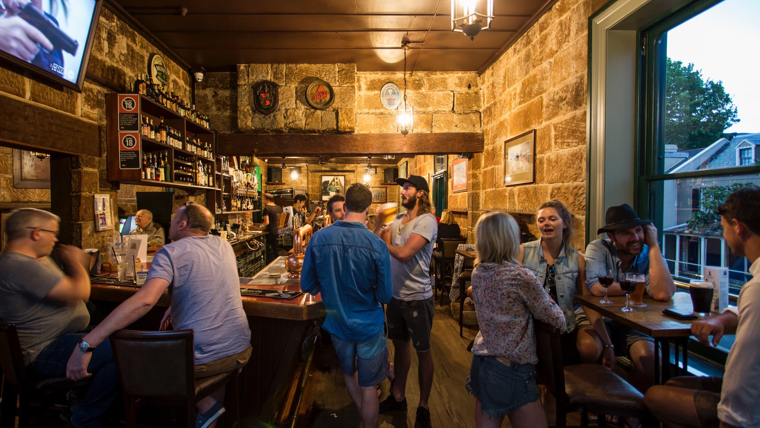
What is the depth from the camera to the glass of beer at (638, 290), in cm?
202.3
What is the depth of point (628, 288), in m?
1.948
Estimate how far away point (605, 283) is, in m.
2.066
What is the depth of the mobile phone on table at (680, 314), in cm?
179.0
